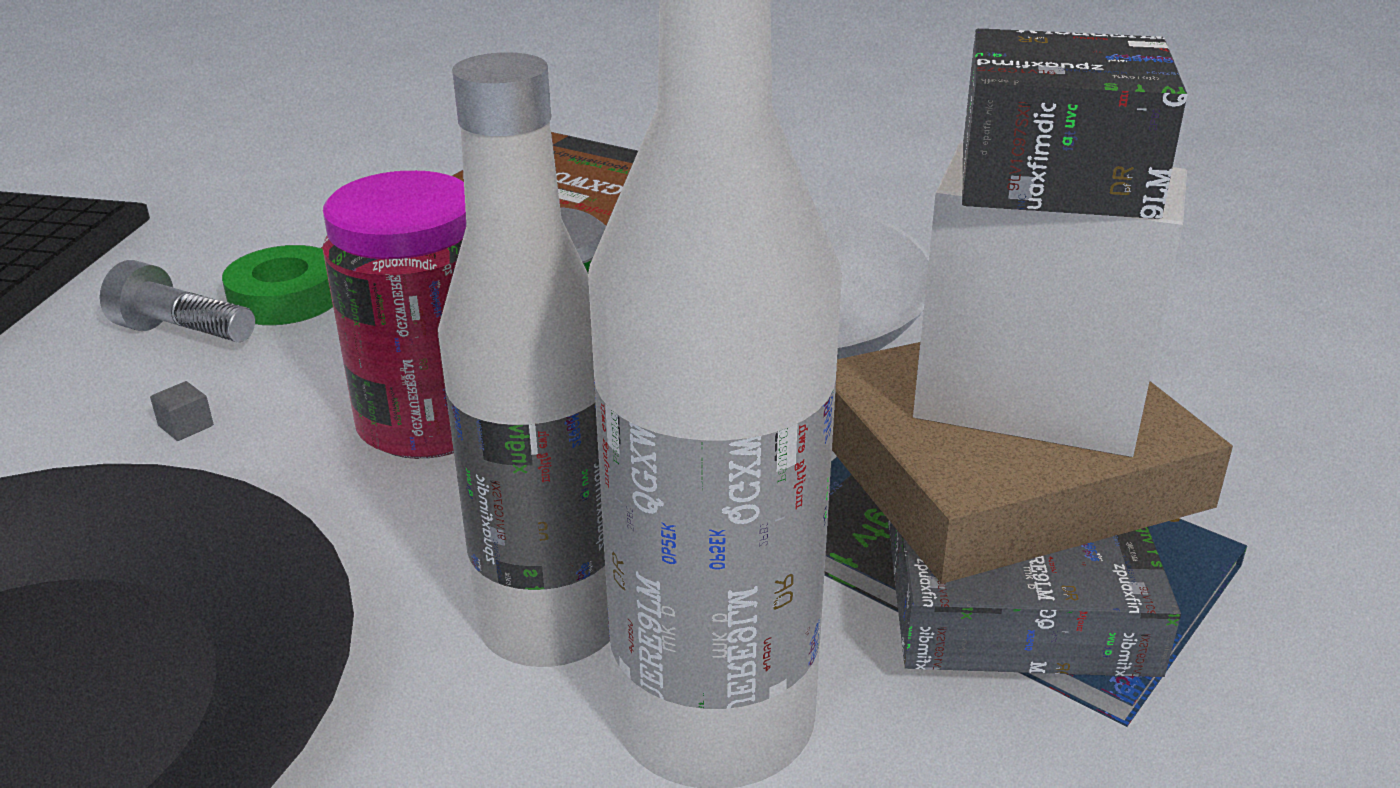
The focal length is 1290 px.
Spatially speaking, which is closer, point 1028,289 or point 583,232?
point 1028,289

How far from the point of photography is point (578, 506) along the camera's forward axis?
471 millimetres

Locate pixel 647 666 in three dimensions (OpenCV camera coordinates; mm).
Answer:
(-18, 92, 434)

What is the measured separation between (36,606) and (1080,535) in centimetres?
42.3

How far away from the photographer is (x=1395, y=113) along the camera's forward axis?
100.9cm

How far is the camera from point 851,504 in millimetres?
574

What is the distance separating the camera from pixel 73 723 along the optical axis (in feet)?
1.57

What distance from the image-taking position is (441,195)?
0.59 meters

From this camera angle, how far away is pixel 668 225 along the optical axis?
354mm

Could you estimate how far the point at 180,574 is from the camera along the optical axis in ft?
1.78

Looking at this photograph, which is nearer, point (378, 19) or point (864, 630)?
point (864, 630)

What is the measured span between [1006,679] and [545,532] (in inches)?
7.38

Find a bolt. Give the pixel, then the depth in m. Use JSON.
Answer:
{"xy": [157, 302], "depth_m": 0.710}

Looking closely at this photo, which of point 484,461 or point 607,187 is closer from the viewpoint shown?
point 484,461

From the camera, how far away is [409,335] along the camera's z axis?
58.2 cm

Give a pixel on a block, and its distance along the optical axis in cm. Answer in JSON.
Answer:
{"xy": [182, 410], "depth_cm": 63.3}

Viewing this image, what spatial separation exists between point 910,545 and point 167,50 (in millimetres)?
943

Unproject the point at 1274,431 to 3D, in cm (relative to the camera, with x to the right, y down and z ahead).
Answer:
(28.6, 1.9, 64.1)

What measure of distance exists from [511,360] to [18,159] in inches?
27.37
